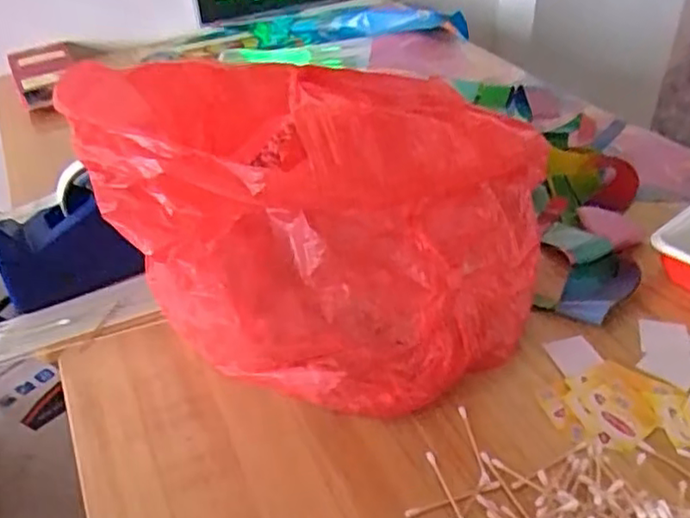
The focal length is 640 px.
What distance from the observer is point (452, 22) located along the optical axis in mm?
1062

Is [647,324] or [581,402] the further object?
[647,324]

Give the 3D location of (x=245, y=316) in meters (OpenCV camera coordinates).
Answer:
(-0.075, 0.043, 0.472)

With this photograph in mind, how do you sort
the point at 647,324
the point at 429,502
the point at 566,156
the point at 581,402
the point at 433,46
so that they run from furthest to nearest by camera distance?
the point at 433,46, the point at 566,156, the point at 647,324, the point at 581,402, the point at 429,502

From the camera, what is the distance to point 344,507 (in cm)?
44.4

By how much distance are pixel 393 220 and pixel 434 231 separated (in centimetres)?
4.2

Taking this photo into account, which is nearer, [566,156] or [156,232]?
[156,232]

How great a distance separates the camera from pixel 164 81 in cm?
48.8

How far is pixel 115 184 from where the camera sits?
431 millimetres

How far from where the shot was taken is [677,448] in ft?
1.520

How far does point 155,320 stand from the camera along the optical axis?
60.7cm

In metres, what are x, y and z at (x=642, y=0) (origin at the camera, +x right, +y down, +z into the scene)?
(0.679, -0.588, 1.514)

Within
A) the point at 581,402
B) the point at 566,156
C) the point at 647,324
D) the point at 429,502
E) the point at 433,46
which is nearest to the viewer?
the point at 429,502

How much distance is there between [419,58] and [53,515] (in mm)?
1010

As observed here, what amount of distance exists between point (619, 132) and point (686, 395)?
413mm

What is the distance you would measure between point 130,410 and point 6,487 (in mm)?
764

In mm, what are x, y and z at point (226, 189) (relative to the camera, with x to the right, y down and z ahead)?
(-74, -43, 401)

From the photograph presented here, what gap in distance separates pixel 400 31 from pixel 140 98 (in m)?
0.713

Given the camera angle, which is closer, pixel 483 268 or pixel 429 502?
pixel 429 502

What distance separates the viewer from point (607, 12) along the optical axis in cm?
151.0

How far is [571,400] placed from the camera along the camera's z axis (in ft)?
1.646

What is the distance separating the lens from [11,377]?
23.95 inches

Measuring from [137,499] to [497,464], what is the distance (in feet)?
0.880
